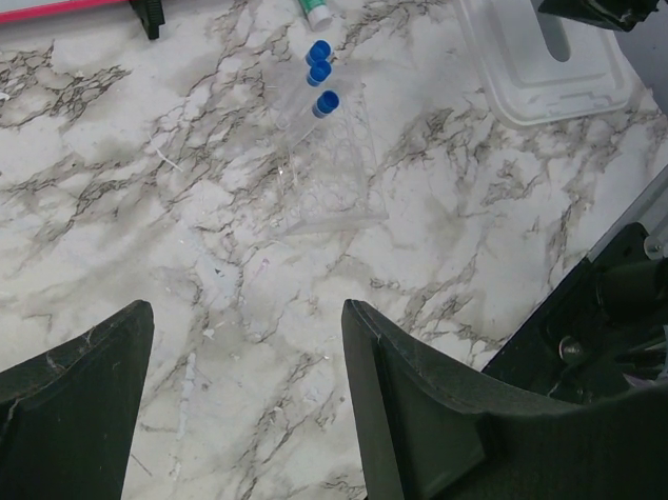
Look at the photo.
**Question:** Looking at the image, does the white lid @ column 318, row 16 sit to the right of the end effector? Return a boolean.
**Answer:** True

**Question:** How far ahead of your fingertips is the white lid @ column 318, row 16, counting only the way the gripper faces, in inches? Leave out the unit.
**Answer:** 13.3

